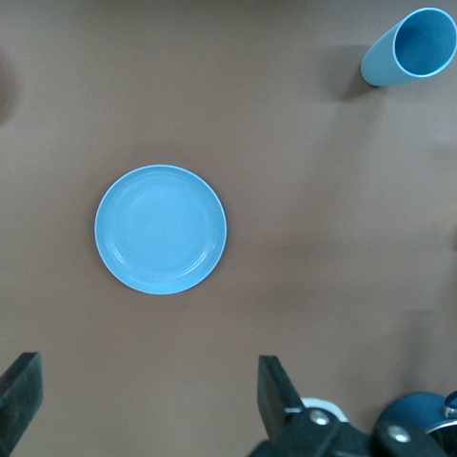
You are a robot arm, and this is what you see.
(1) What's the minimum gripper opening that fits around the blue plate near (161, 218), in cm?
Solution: I'd estimate 20.0 cm.
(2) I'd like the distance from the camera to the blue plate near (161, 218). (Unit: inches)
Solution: That's 22.6 in.
